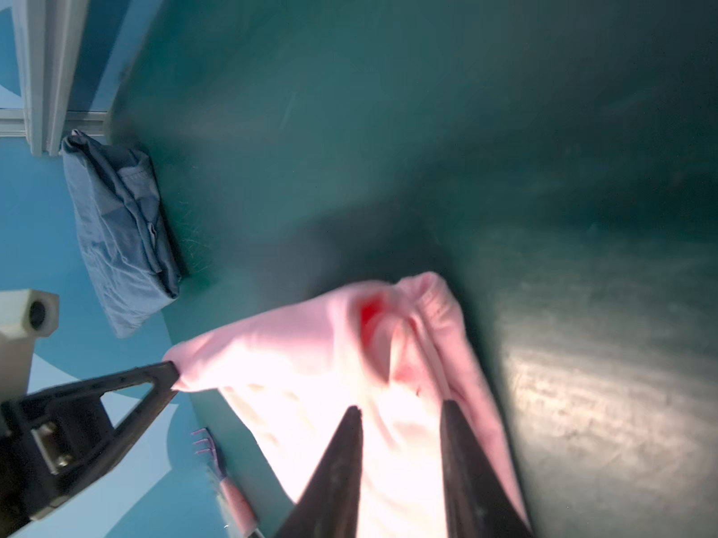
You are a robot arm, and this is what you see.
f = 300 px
Prompt: distance camera the cloth at pixel column 134, row 273
Answer in cm. Digits only.
Response: 38.4

Prompt: Looking at the gripper, is the cloth at pixel column 134, row 273 off to its left or its right?
Response: left

